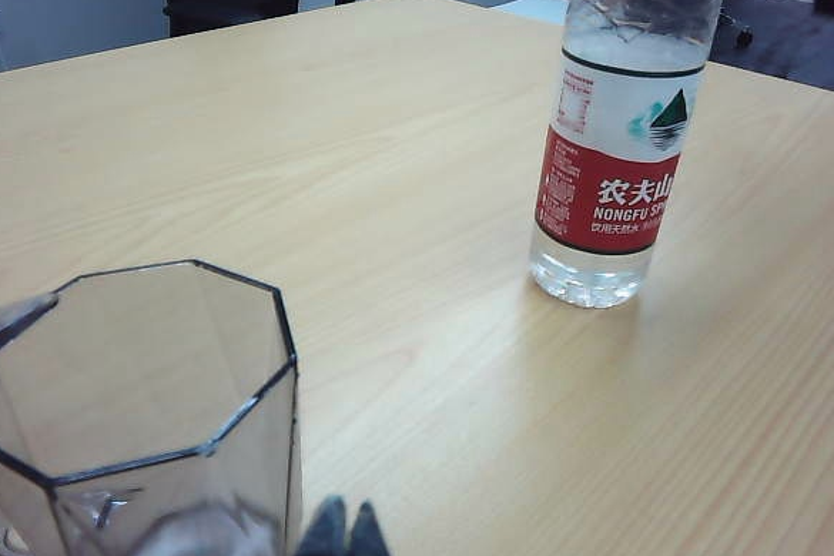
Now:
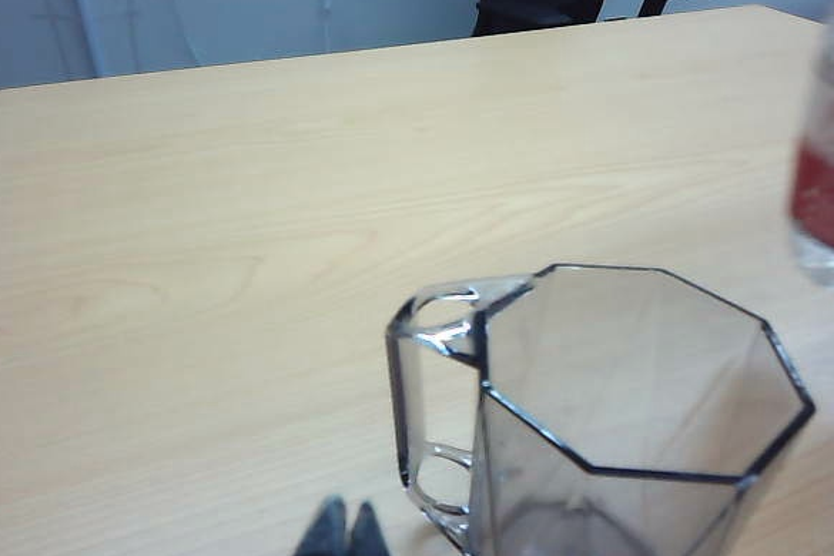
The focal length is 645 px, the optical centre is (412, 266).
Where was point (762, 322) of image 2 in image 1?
[274, 291]
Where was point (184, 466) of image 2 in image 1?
out of view
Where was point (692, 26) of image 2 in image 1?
[354, 15]
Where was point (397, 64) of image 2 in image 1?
[44, 83]
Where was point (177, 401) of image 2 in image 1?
out of view
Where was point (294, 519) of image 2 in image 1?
out of view
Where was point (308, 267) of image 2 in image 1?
out of view
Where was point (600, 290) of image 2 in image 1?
[135, 292]
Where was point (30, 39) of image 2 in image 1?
out of view
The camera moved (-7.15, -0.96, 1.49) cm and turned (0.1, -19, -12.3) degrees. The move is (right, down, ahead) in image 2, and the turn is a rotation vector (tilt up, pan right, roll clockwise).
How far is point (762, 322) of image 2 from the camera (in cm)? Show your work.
In image 1: (274, 291)
Lens distortion: small
Without the rotation = (274, 291) rotated by (-0.1, 19, 12.3) degrees = (486, 285)
Shift in x = 486 − 762 = -276 px
Pixels from centre = 486 − 412 = 74 px
Depth = (focal length × move right − pixels from centre × move ahead) / shift = (645 × (-7.15) − 74 × 1.49) / (-276) = (-4611.75 − 110.26) / (-276) = -4722.01 / (-276) = 17.1 cm
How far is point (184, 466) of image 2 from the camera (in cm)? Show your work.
In image 1: out of view, so can't triangulate
Estimated depth ≈ 25.9 cm
